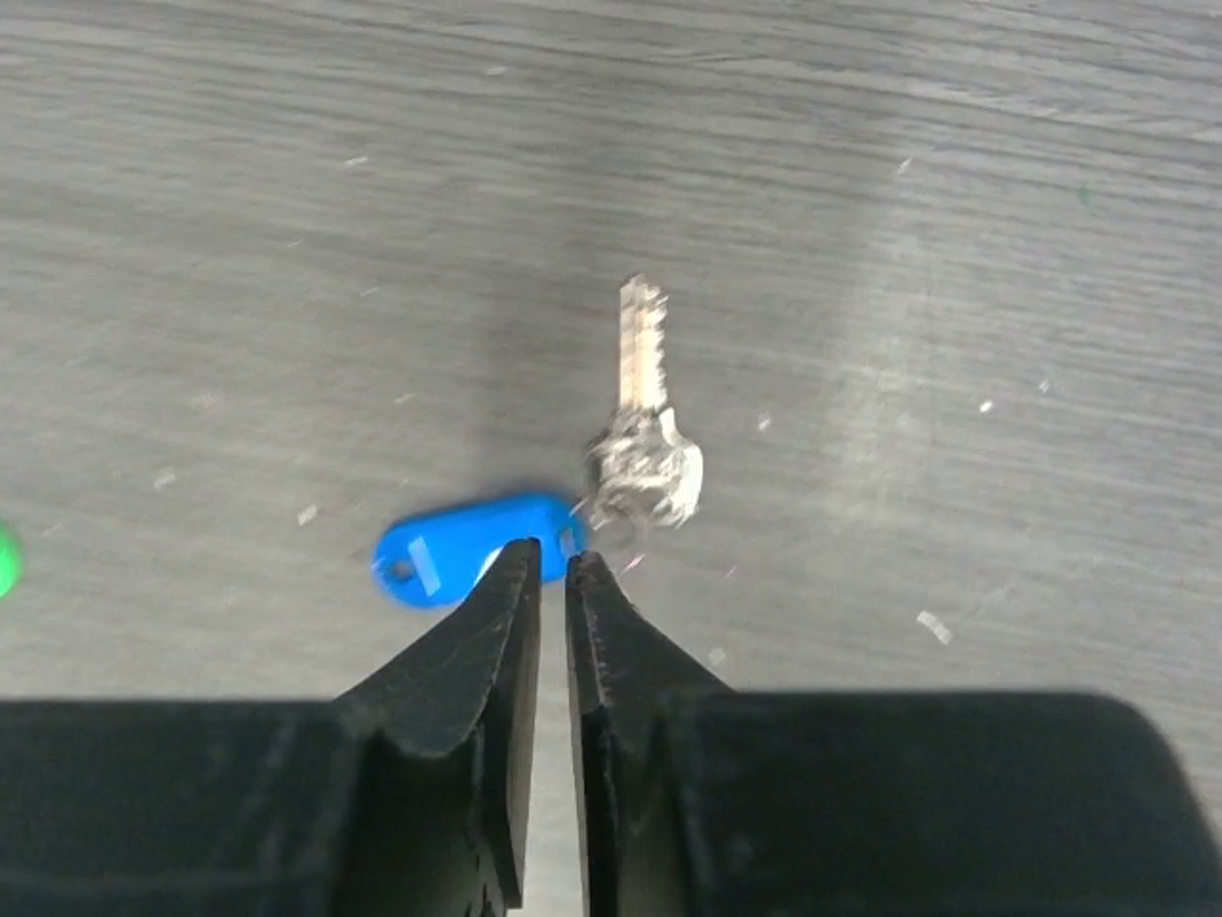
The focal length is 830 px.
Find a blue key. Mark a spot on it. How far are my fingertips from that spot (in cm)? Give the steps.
Where the fingertips would meet: pixel (549, 569), depth ≈ 14.9 cm
Blue key: pixel (464, 545), depth ≈ 18.3 cm
Forward = object depth − fingertip depth = 18.3 − 14.9 = 3.4 cm
Right of the fingertips ≈ -1.9 cm
Down from the fingertips ≈ -0.1 cm
Distance = √(forward² + right² + down²) = √(3.4² + (-1.9)² + (-0.1)²) = 3.9 cm
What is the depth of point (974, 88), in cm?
15.2
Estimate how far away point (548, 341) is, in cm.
17.2
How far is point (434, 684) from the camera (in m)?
0.085
